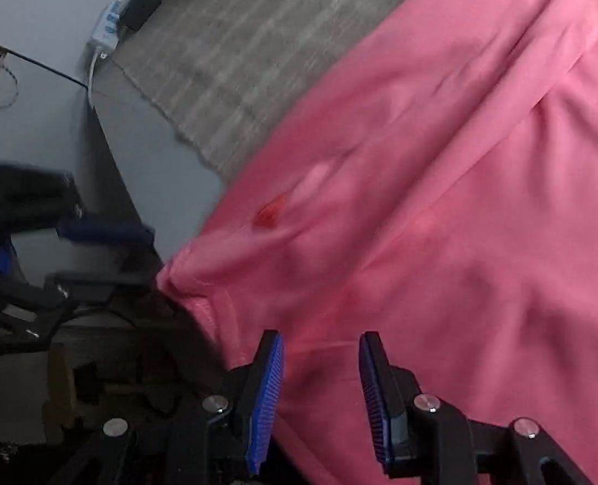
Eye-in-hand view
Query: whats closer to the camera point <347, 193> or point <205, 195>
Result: Point <347, 193>.
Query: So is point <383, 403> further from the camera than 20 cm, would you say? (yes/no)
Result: No.
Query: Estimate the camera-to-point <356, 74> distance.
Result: Approx. 15.7 cm.
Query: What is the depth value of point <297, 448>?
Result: Approx. 13.4 cm.
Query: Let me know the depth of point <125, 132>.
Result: Approx. 29.7 cm.
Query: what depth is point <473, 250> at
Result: Approx. 12.4 cm.
